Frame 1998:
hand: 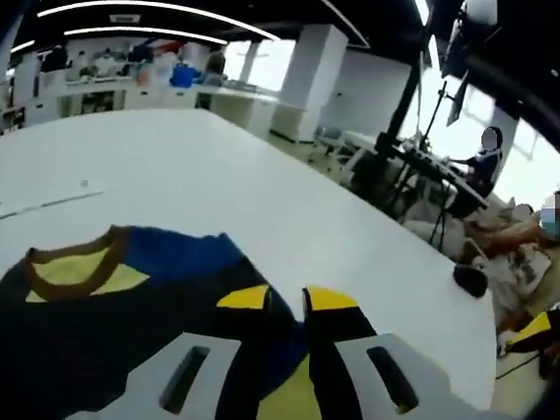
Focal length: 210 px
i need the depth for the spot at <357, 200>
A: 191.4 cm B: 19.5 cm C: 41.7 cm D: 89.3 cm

C

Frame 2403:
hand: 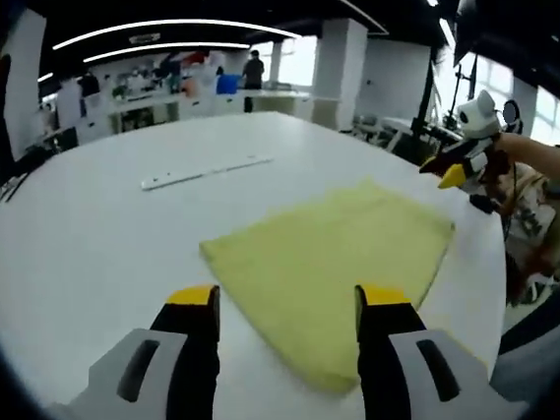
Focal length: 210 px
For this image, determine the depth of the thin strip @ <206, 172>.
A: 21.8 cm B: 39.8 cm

B

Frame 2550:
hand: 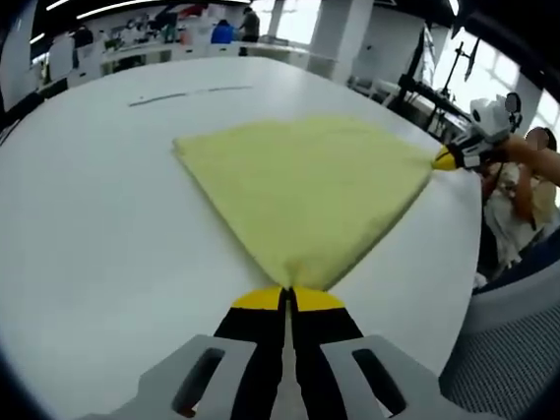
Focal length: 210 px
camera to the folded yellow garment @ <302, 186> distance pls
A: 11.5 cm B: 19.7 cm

B

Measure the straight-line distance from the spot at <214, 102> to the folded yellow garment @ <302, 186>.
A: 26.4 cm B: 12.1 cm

A

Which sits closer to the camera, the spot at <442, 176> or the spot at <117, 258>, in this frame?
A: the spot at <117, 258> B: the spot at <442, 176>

A

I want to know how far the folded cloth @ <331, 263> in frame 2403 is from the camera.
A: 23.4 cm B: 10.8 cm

A

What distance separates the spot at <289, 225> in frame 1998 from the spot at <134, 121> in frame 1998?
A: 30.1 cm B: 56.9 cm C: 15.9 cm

B

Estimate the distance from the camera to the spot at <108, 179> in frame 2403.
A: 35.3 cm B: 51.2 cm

A

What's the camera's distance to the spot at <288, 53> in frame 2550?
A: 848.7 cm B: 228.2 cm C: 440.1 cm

B

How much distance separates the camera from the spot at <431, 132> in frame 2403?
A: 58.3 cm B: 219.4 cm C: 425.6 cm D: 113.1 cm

A

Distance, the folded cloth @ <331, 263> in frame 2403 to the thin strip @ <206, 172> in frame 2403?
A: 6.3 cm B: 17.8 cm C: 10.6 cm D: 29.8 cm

D

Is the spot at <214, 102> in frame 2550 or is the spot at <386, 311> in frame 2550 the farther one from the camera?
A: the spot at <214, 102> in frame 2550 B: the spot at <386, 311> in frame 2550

A

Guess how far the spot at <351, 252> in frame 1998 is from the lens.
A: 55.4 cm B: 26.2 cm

B

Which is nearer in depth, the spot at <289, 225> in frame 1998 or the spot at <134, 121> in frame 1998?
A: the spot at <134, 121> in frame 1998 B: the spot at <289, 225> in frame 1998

B

